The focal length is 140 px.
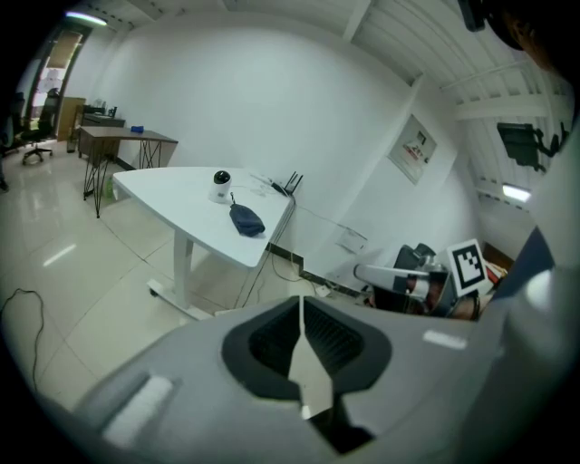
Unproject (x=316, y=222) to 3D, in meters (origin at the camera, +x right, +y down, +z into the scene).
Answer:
(0.221, -0.084, 1.393)

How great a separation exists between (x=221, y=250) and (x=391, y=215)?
1.516 meters

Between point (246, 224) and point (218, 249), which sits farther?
point (246, 224)

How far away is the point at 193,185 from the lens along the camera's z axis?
1.539 feet

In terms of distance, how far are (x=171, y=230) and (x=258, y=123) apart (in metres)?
1.319

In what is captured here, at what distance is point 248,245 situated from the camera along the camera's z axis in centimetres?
35.4

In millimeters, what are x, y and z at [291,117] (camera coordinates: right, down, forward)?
(-37, -1055, 1056)

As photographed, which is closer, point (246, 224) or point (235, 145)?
point (246, 224)

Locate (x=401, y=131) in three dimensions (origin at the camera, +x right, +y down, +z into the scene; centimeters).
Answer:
(97.8, -91.7, 90.8)

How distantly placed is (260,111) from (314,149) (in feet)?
2.135

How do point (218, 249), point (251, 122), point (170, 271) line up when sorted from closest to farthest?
point (218, 249), point (170, 271), point (251, 122)

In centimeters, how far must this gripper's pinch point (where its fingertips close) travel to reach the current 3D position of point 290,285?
134.9

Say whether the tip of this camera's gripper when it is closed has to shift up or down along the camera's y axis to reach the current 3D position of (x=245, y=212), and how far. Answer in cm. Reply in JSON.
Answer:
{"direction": "up", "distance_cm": 11.2}

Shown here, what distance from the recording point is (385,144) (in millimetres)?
1012

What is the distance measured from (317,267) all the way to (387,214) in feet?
3.103

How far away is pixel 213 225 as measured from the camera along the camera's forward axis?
341 mm

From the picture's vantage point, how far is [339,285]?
1.588m

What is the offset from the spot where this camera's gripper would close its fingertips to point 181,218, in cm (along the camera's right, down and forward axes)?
(-29.6, -8.3, 17.8)

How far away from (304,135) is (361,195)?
2.512 ft

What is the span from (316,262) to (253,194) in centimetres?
103.9

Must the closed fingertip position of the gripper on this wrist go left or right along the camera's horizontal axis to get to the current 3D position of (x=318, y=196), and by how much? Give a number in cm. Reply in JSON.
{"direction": "right", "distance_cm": 21.7}

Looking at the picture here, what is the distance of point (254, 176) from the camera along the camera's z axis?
3.856 feet

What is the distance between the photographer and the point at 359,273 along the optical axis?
176 mm

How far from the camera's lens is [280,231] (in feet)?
4.850

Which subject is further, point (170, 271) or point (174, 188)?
point (170, 271)

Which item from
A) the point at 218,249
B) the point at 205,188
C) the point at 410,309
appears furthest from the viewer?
the point at 205,188

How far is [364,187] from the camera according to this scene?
1147 millimetres
